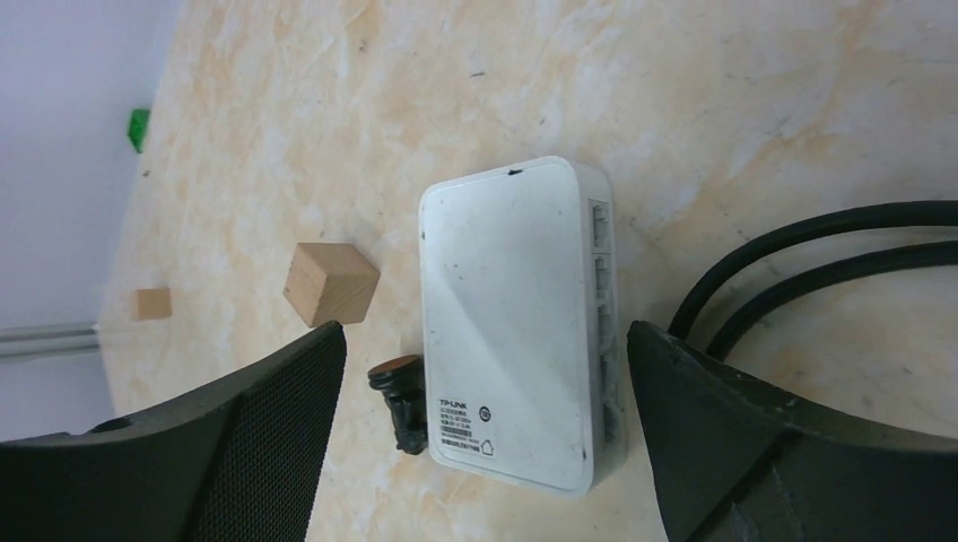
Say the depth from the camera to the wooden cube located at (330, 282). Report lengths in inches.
roughly 8.5 inches
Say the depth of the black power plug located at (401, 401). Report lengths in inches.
roughly 8.0 inches
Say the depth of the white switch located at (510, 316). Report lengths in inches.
roughly 6.2 inches
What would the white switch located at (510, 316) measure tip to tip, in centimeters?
roughly 10.1 centimeters
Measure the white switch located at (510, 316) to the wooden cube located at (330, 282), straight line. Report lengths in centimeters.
roughly 9.8 centimeters
